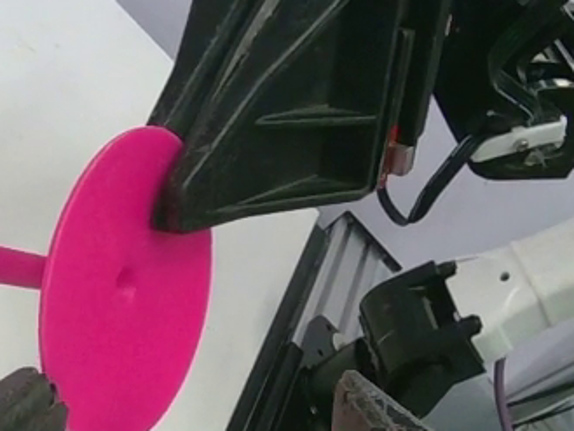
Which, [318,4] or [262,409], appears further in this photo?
[262,409]

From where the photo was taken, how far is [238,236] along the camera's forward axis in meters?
0.68

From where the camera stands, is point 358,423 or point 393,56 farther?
point 393,56

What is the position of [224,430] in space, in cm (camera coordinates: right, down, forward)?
(-4.4, 14.8, 51.0)

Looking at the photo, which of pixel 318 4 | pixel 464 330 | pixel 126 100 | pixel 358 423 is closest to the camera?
pixel 358 423

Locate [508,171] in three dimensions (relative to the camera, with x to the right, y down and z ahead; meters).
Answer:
(0.098, -0.018, 0.351)

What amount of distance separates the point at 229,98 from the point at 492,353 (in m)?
0.37

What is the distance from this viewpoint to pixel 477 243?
838 millimetres

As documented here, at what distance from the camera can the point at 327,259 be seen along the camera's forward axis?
2.550 ft

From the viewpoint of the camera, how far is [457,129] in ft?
1.10

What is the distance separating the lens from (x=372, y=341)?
0.54m

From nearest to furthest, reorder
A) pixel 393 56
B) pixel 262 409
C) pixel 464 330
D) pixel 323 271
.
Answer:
pixel 393 56, pixel 464 330, pixel 262 409, pixel 323 271

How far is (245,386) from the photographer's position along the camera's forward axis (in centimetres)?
55.6

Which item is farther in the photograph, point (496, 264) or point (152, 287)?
point (496, 264)

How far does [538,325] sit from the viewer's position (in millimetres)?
502

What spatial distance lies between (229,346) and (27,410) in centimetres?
46.0

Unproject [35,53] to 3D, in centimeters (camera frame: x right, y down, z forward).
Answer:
(-20.5, -13.1, 61.5)

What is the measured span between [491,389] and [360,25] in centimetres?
73.7

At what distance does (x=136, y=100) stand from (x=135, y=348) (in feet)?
1.79

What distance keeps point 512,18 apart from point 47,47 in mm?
437

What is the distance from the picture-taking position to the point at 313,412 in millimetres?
574

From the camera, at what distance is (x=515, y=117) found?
12.85 inches
